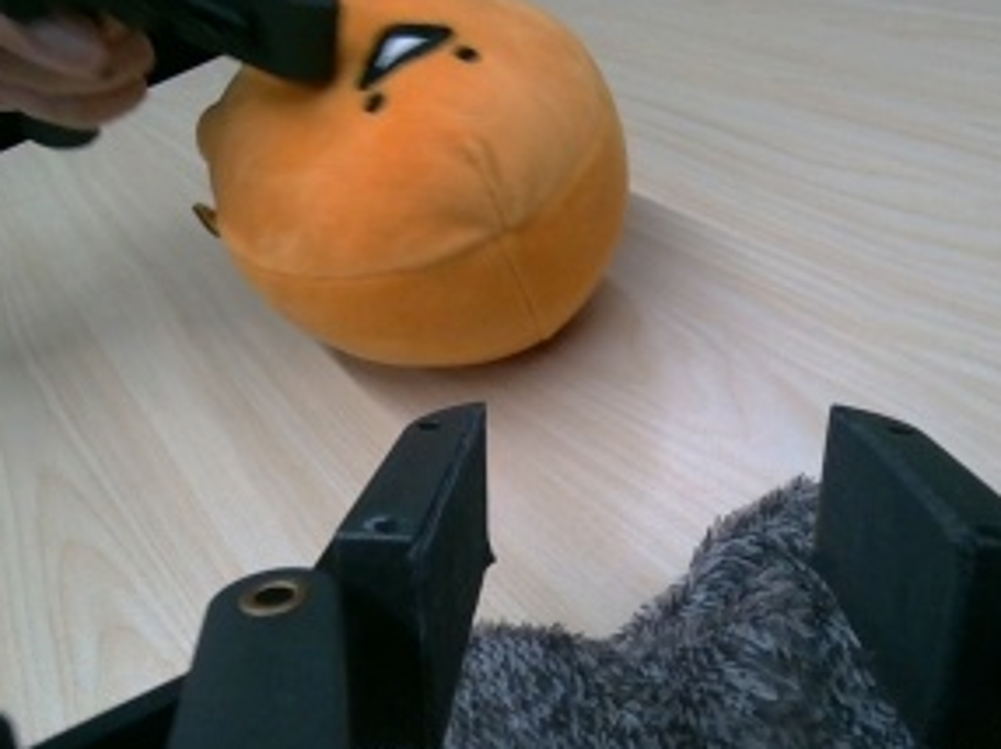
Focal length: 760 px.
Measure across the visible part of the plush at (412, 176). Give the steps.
Physical size ≈ 11.8 cm
Endpoints: (211, 176), (624, 176)
Size in the image = 624 - 211 = 413 px
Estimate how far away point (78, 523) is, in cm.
23.9
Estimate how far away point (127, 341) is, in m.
0.309
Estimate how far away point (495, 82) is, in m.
0.194
